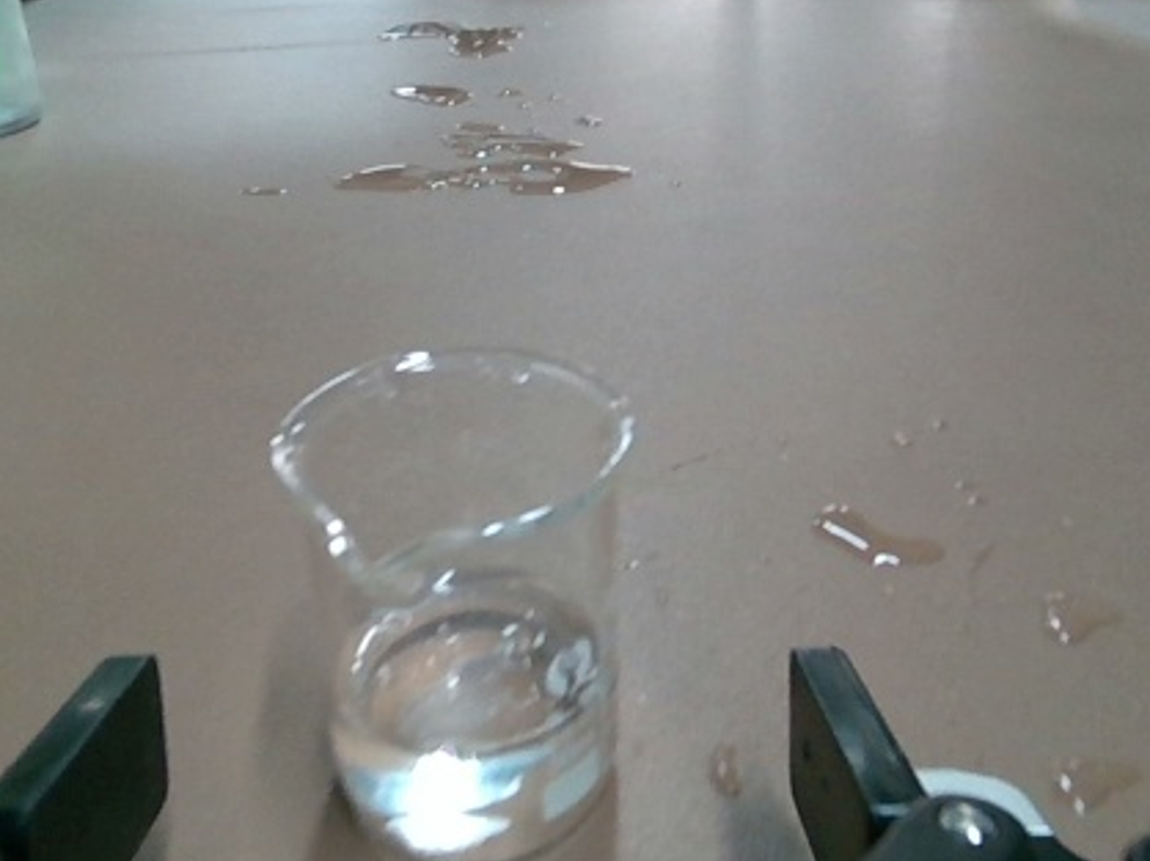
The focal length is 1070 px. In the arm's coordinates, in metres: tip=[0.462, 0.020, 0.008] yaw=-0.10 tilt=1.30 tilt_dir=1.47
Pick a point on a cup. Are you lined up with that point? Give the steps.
Cup: at (449, 477)
Going straight down, the gripper lands at: (481, 664)
Error right in the image ≈ -0.004 m
Error up in the image ≈ 0.015 m
Image right, in the arm's axes = (cos(yaw), sin(yaw)) = (cos(-0.10), sin(-0.10)) = (0.995, -0.100)
Image up, in the arm's axes = (-sin(yaw), cos(yaw)) = (0.100, 0.995)
Move = error right × image right + error up × image up = -0.004 × (0.995, -0.100) + 0.015 × (0.100, 0.995) = (-0.002, 0.015) m
Target = tip + move = (0.462, 0.020) + (-0.002, 0.015) = (0.460, 0.035) m
Length of the move = √((-0.002)² + 0.015²) = 0.015 m
Lined up (within 0.02 m)? 0.015 < 0.02, so yes
